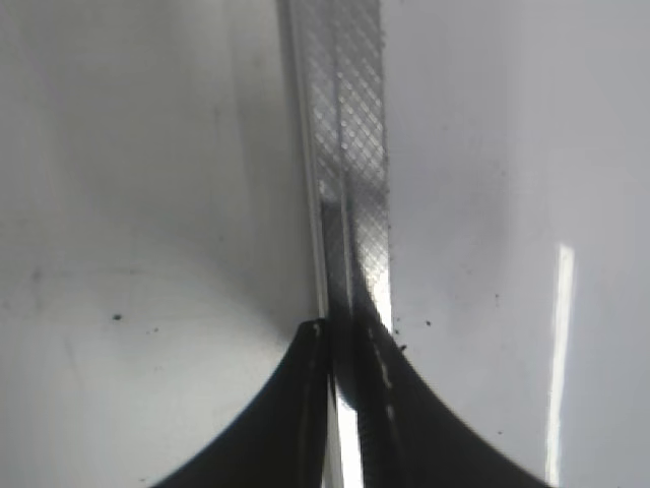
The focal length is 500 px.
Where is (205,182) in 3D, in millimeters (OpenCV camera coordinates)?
(-25, -9, 104)

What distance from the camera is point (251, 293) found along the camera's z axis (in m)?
0.114

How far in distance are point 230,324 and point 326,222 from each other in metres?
0.033

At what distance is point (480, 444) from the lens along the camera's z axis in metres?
0.071

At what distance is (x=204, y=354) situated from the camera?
0.382 feet

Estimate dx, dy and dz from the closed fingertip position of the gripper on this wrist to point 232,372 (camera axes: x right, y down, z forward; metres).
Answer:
(-0.025, -0.001, 0.000)

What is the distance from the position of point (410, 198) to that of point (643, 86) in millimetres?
70

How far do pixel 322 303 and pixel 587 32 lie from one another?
0.090 metres

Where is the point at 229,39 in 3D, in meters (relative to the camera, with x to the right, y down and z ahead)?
(-0.019, -0.036, 0.097)

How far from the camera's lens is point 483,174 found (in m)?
0.116

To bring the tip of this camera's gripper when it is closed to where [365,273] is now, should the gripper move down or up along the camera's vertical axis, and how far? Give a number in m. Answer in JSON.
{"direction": "up", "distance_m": 0.025}

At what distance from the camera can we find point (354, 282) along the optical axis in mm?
112

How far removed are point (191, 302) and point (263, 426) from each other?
4.3 centimetres

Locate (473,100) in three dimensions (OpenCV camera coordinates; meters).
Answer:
(0.033, -0.028, 0.111)

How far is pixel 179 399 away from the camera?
12.1 centimetres

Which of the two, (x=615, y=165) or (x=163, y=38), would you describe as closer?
(x=163, y=38)

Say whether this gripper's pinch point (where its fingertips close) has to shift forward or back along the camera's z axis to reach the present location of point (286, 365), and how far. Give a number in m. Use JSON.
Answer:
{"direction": "back", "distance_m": 0.025}

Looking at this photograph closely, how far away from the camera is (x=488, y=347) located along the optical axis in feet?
0.427

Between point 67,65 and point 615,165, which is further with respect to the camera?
point 615,165

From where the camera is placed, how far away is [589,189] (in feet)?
0.407

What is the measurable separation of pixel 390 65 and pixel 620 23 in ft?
0.206

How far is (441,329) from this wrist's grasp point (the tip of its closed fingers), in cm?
2.9

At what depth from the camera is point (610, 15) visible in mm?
120
